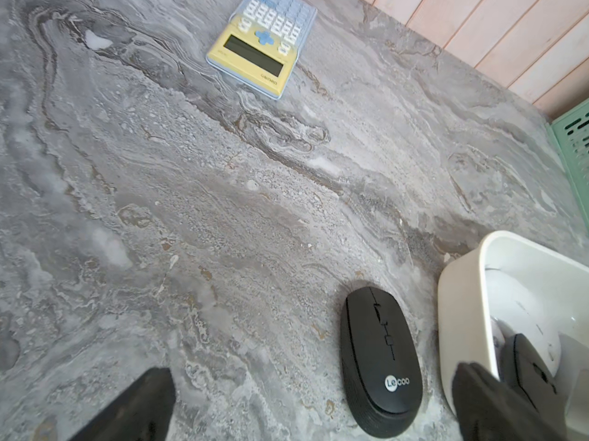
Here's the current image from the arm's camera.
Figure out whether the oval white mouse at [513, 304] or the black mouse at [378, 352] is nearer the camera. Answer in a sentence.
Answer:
Of the black mouse at [378, 352] and the oval white mouse at [513, 304], the camera is closer to the black mouse.
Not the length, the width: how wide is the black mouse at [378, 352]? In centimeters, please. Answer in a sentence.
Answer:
The breadth of the black mouse at [378, 352] is about 5.7 centimeters.
